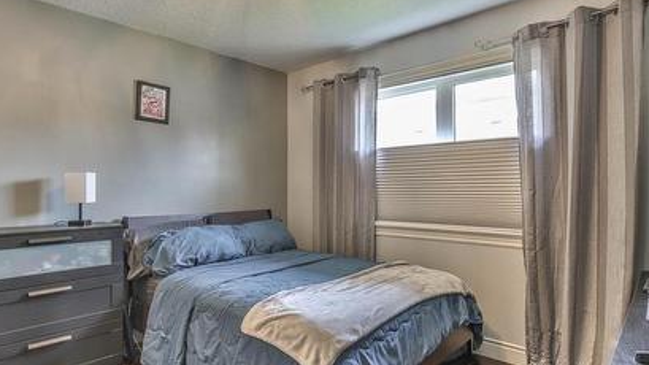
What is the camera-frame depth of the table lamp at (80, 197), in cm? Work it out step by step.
Opposite edges: (80, 172), (82, 226)
Physical span across the line of sight ≈ 33.9 cm
Span in the image = √((82 - 80)² + (226 - 172)²) = 54 px
Focal length ≈ 370 px
Depth = focal length · physical span / span in the image = 370 · 33.9 / 54 = 232.3 cm
